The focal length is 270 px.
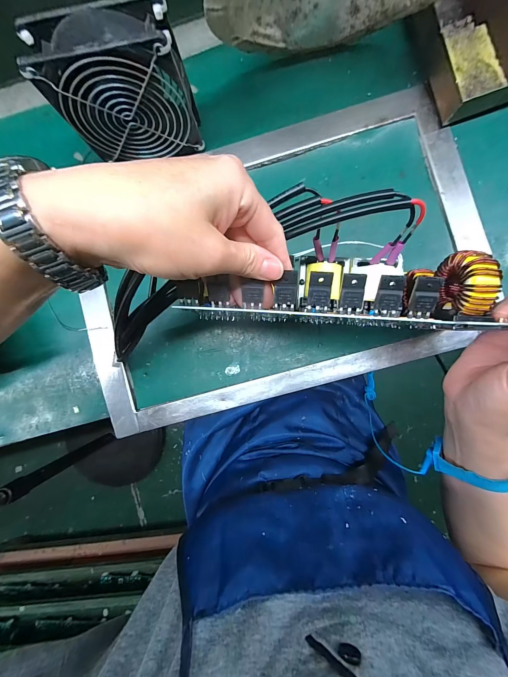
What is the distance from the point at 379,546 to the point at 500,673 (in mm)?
70

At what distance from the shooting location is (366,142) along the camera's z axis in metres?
0.309

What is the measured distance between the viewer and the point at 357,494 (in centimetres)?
24.8

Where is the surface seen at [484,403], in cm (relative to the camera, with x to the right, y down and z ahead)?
(17.3, 4.9, 20.1)

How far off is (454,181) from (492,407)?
24.8cm

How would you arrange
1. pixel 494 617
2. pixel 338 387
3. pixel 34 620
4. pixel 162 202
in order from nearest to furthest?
pixel 162 202
pixel 494 617
pixel 338 387
pixel 34 620

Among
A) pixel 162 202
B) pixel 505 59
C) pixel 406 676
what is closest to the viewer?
pixel 162 202

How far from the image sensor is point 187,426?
1.379 feet

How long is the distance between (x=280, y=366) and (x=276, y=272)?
0.513 feet

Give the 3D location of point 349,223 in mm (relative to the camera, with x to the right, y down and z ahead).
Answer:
(108, -130, 302)

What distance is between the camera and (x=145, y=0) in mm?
203

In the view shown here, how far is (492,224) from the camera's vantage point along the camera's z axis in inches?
11.56

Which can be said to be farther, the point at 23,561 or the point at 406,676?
the point at 23,561

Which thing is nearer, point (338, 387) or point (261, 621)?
point (261, 621)

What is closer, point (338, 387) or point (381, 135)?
point (381, 135)

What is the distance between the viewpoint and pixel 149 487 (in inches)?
44.70

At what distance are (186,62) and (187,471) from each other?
53.9cm

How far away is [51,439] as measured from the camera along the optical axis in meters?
1.127

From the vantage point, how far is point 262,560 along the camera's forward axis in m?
0.189

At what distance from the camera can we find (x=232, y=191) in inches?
5.25

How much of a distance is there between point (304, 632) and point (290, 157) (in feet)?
1.357

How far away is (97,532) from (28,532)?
29.9 centimetres

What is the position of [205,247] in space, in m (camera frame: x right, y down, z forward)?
(-0.024, -0.044, 0.129)
